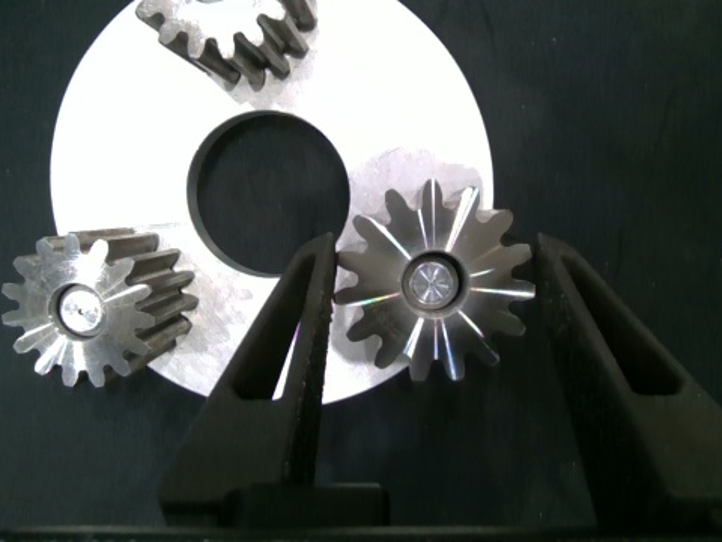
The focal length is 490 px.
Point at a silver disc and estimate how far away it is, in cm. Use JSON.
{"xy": [376, 88], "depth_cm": 14.5}
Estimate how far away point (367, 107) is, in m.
0.146
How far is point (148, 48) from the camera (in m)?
0.147
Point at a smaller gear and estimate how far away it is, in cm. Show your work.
Pixel: (263, 23)
Edges: (161, 43), (306, 43)
Size in the image = 306 − 161 = 145 px
Actual size ≈ 3.8 cm
Distance from the camera = focal length × actual size / size in the image = 490 × 3.8 / 145 = 12.8 cm
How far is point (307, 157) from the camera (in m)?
0.155
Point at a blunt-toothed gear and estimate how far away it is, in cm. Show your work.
Pixel: (103, 301)
Edges: (87, 232), (110, 372)
Size in the image = √((110 − 87)² + (372 − 232)²) = 142 px
Actual size ≈ 3.9 cm
Distance from the camera = focal length × actual size / size in the image = 490 × 3.9 / 142 = 13.5 cm
